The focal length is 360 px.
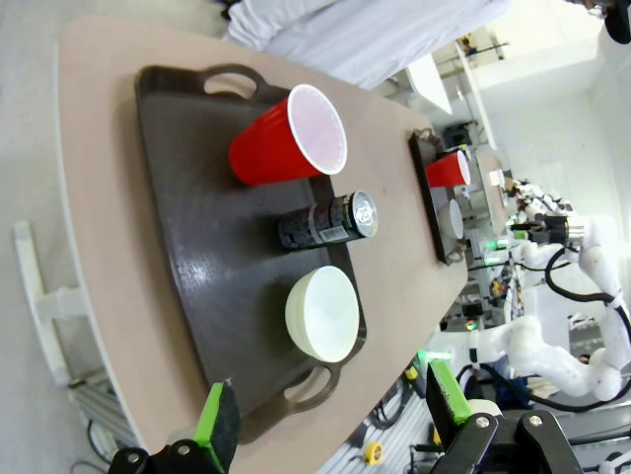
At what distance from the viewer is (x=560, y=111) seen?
12.563 feet

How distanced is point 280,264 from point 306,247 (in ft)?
0.132

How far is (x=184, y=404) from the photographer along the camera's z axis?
29.5 centimetres

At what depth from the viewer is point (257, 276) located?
39.7 cm

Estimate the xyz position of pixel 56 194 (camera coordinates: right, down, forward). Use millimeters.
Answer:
(-815, -153, 915)

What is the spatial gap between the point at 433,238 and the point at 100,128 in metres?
0.867

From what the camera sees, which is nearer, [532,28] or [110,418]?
[110,418]

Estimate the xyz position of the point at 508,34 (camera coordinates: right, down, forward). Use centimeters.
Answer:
(228.6, -246.4, 329.1)

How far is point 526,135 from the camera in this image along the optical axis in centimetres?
422.7

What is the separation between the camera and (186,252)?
0.327m

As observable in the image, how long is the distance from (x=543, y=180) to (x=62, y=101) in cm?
524.6

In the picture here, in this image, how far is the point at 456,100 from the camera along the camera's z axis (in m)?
4.088

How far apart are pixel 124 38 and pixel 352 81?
51.5 centimetres

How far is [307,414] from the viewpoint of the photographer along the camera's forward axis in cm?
42.6

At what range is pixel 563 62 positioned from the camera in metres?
2.922

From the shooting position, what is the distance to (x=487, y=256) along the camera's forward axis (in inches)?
97.35

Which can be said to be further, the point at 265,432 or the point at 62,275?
the point at 62,275

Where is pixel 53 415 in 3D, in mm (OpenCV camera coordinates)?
(-780, 514, 771)

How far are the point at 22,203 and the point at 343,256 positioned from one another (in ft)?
3.232

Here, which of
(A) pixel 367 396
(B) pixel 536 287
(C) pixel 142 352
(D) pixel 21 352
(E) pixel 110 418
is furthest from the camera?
(B) pixel 536 287

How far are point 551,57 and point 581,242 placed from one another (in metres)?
3.560

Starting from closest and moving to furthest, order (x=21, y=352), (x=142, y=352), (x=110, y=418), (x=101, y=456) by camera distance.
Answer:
(x=142, y=352) < (x=110, y=418) < (x=21, y=352) < (x=101, y=456)

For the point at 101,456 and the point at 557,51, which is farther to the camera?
the point at 557,51
